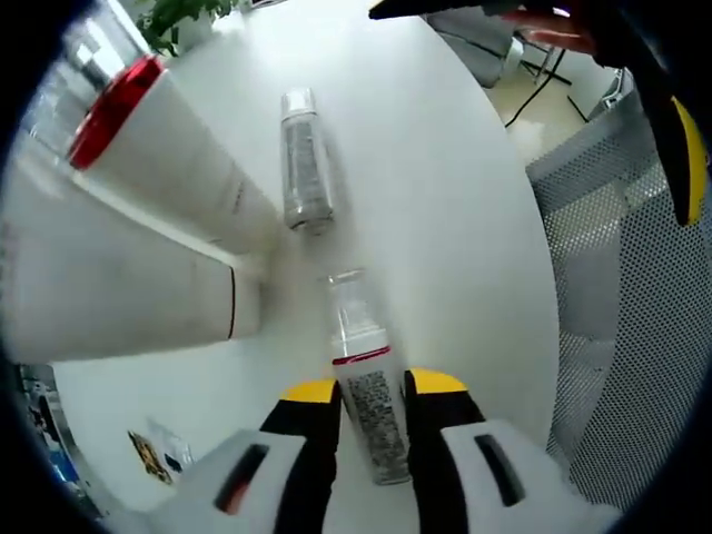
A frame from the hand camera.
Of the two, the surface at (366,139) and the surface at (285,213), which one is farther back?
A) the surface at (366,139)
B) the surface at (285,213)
A)
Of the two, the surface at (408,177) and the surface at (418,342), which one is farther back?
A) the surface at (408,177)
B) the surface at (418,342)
A)
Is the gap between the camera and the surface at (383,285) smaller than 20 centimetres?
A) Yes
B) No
A)
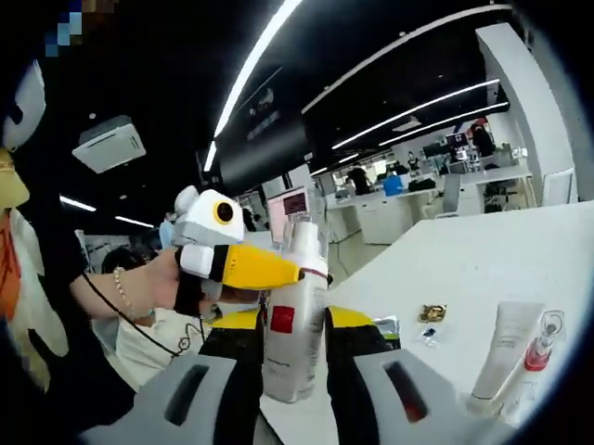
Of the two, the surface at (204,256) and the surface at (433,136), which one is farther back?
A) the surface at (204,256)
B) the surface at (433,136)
B)
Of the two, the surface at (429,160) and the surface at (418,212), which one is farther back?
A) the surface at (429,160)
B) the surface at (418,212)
A)
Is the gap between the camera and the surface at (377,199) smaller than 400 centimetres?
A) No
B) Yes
B)
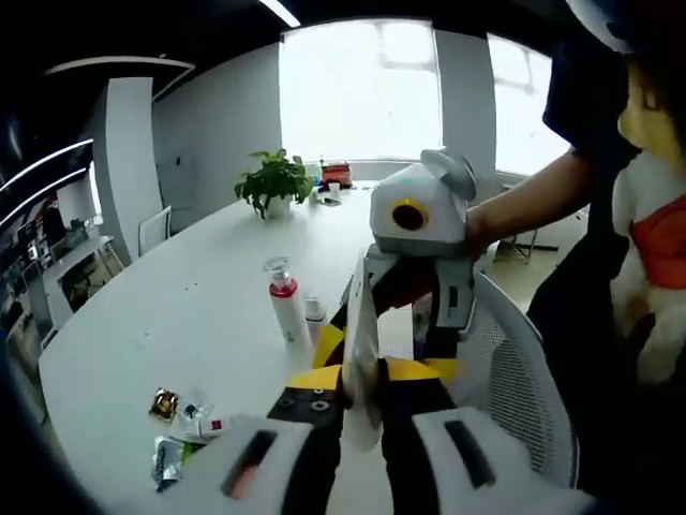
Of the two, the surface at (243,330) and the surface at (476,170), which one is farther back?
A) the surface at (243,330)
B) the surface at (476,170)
B)
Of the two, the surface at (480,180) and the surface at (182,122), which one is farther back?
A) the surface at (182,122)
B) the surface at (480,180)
A)
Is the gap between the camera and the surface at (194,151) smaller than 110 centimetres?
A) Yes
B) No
B)
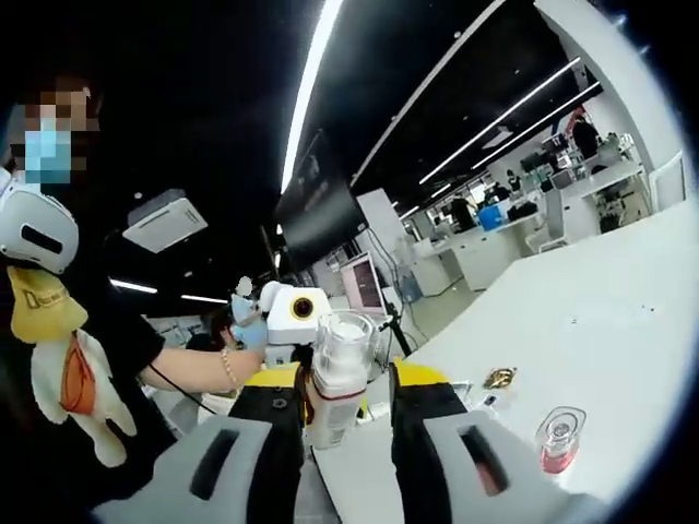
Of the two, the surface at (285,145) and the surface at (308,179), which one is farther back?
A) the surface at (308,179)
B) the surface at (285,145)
B)
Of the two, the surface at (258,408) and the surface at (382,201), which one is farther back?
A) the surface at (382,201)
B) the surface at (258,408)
A)
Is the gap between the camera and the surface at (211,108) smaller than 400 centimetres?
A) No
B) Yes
B)
